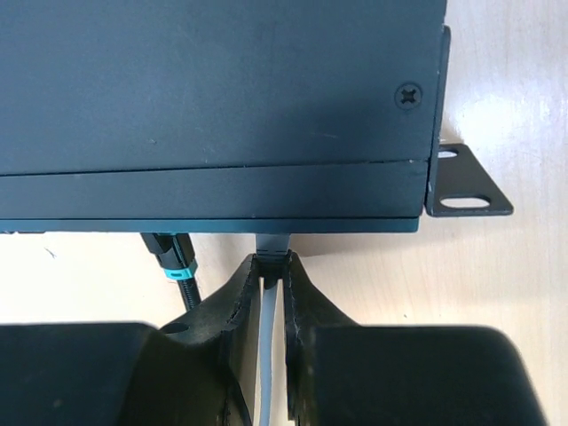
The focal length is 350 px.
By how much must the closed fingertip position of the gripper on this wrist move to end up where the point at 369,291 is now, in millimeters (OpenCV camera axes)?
(44, 16, 13)

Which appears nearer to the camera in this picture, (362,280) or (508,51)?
(508,51)

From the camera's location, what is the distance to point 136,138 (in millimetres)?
92

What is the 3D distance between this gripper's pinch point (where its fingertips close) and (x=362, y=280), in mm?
43

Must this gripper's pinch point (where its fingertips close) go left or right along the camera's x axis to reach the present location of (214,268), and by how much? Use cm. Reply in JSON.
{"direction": "left", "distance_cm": 2.9}

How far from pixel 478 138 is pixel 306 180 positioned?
7.1cm

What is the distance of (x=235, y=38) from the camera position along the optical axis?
0.076 m

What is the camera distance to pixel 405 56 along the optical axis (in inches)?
2.85

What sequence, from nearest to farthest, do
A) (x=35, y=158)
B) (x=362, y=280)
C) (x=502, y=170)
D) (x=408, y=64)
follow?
(x=408, y=64) < (x=35, y=158) < (x=502, y=170) < (x=362, y=280)

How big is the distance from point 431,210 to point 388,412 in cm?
6.7

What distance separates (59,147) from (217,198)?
0.152 ft

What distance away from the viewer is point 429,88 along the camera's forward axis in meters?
0.075

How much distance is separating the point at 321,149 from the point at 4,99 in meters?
0.085

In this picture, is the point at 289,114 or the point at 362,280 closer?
the point at 289,114

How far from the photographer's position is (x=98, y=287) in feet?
0.623

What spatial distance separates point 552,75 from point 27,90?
0.493ft

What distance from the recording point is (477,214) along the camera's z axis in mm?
87

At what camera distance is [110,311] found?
19.9cm

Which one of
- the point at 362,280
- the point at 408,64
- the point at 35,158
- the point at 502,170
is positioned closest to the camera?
the point at 408,64

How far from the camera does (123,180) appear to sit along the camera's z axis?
3.85 inches

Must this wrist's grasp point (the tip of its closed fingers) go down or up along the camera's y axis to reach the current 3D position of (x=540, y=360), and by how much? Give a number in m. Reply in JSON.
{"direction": "down", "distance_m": 0.051}

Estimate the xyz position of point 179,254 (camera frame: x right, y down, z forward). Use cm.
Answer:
(-3.9, 1.4, 12.8)

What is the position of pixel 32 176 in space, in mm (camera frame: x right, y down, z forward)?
(-75, -12, 103)

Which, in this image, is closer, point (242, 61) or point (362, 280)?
point (242, 61)

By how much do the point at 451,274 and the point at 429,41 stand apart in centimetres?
10.9

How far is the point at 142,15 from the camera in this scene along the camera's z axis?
7.6cm

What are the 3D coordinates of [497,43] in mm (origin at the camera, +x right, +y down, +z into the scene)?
(64, -52, 105)
